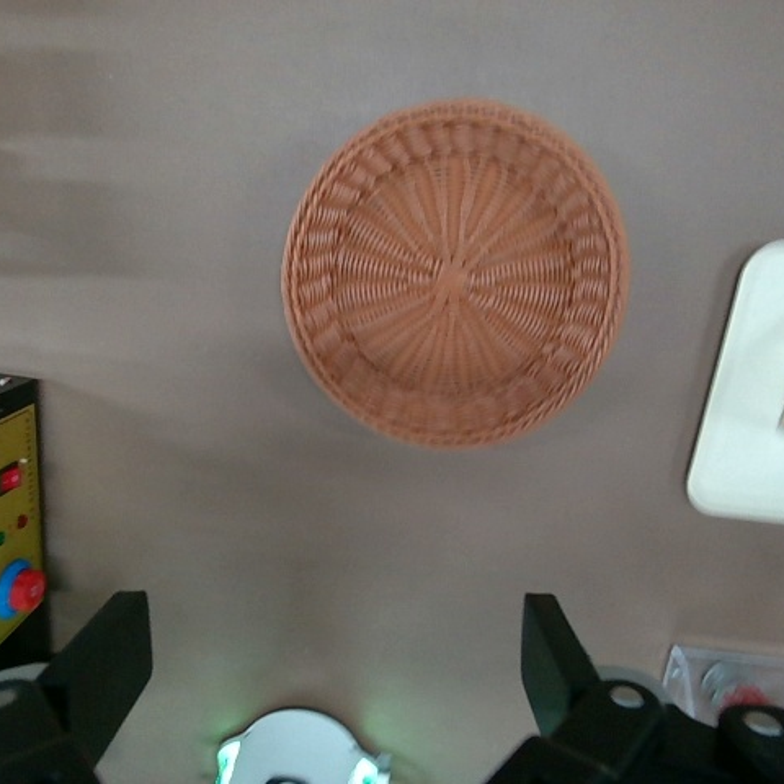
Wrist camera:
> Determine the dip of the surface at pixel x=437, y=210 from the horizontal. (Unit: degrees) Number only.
2
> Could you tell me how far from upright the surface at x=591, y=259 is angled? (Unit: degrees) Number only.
32
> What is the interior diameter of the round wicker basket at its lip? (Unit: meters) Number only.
0.275
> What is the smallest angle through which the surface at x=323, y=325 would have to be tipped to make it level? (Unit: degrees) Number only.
53
